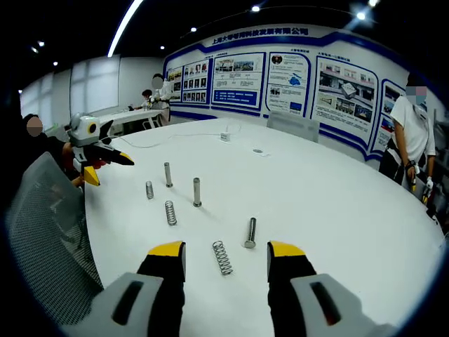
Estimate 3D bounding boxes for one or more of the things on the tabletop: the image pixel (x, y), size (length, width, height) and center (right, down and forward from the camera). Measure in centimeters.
- metal pin: [250, 243], [5.3, 1.5, 1.5], [4.2, 10.3, 21.8] cm

